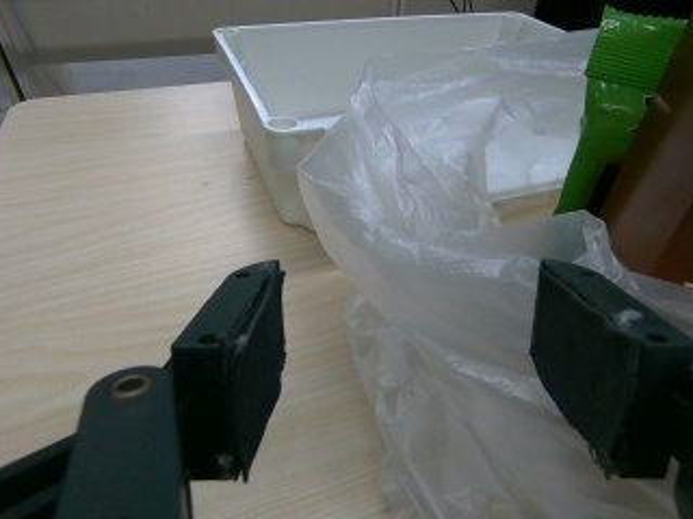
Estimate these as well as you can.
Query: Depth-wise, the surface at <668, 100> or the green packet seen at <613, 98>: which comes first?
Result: the surface at <668, 100>
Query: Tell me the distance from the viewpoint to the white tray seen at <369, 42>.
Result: 41.5 cm
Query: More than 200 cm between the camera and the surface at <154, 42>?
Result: nope
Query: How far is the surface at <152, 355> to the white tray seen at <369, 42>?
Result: 32.2 cm
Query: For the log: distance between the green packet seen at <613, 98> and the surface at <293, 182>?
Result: 17.2 cm
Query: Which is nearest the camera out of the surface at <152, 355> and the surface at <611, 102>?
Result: the surface at <611, 102>
